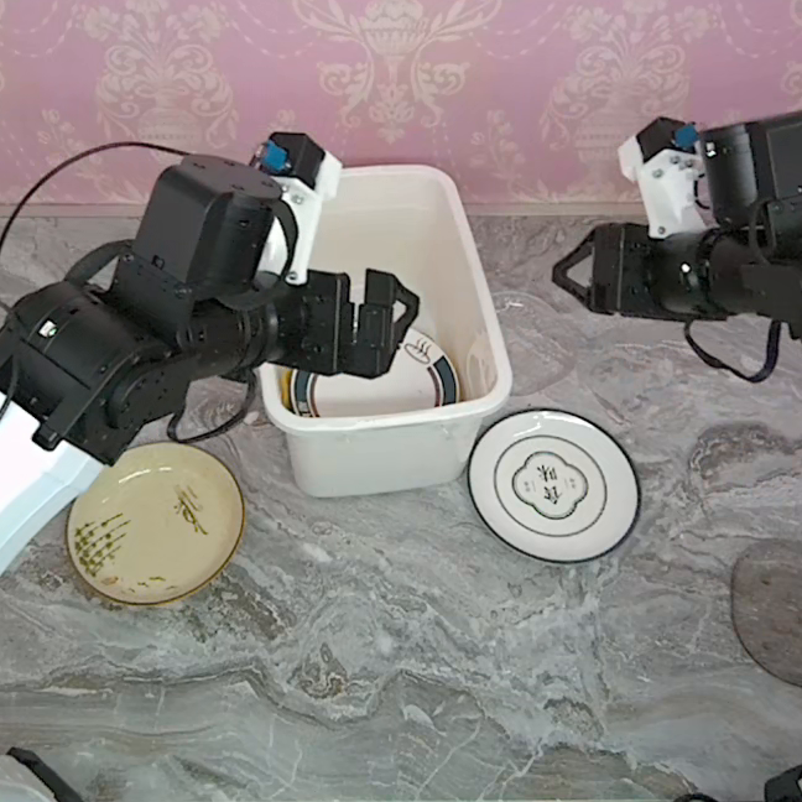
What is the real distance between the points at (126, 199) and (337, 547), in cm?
57.9
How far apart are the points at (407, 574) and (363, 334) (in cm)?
42.5
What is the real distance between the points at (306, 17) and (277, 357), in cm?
59.1
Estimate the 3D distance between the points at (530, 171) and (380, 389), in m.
0.396
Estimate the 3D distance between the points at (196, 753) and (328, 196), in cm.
53.4
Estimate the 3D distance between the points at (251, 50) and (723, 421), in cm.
68.5
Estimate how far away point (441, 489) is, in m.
0.978
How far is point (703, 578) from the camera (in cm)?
91.4
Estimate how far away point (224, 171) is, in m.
0.494
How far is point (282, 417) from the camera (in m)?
0.827
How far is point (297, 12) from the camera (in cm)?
104.0
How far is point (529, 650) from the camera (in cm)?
86.9
